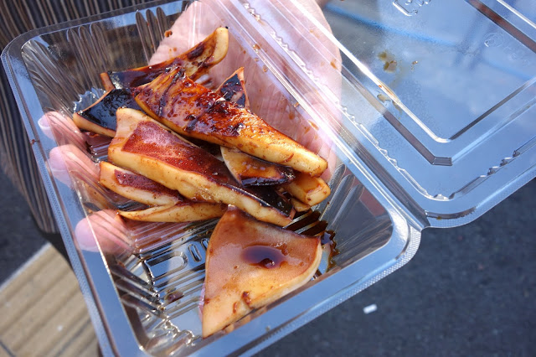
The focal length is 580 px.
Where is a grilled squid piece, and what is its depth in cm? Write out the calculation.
Location: (220, 121)
Edge pixels: (141, 87), (324, 169)
Span in the image = √((324 - 141)² + (169 - 87)²) = 201 px
Real span ≈ 7.8 cm
Depth = focal length · real span / span in the image = 580 · 7.8 / 201 = 22.5 cm
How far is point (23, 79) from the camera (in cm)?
24.4
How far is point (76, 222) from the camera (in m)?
0.21
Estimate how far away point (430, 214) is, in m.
0.22
